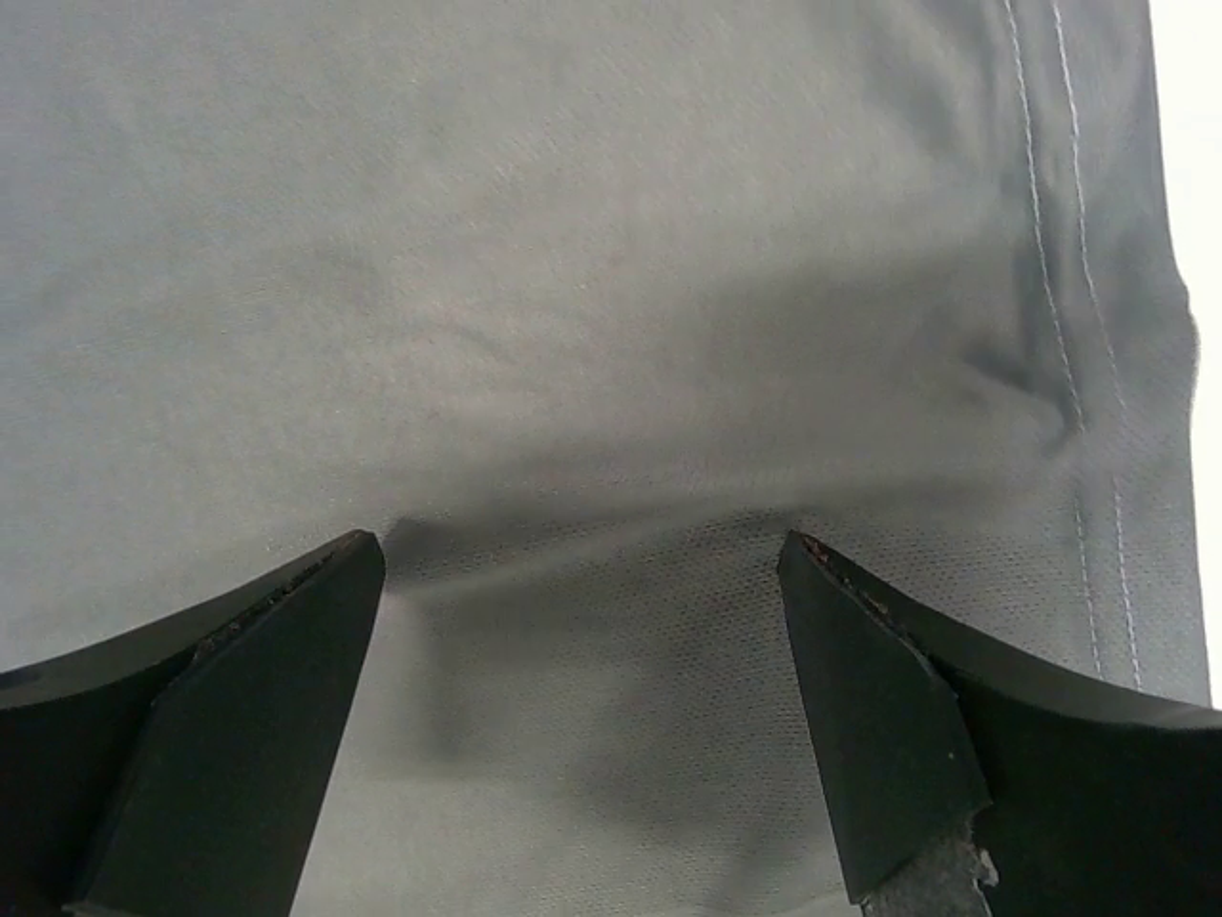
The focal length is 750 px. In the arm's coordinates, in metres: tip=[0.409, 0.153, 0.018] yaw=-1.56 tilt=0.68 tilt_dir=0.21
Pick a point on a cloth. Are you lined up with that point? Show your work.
Cloth: pixel (575, 297)
Where the gripper would land if it went straight down: (583, 547)
Gap right in the image ≈ -0.001 m
Gap up in the image ≈ 0.050 m
Image right, in the arm's axes = (cos(yaw), sin(yaw)) = (cos(-1.56), sin(-1.56)) = (0.011, -1.000)
Image up, in the arm's axes = (-sin(yaw), cos(yaw)) = (1.000, 0.011)
Move = gap right × image right + gap up × image up = -0.001 × (0.011, -1.000) + 0.050 × (1.000, 0.011) = (0.050, 0.002) m
Target = tip + move = (0.409, 0.153) + (0.050, 0.002) = (0.459, 0.155) m
Length of the move = √(0.050² + 0.002²) = 0.050 m
Lined up (within 0.02 m)? 0.050 ≥ 0.02, so no
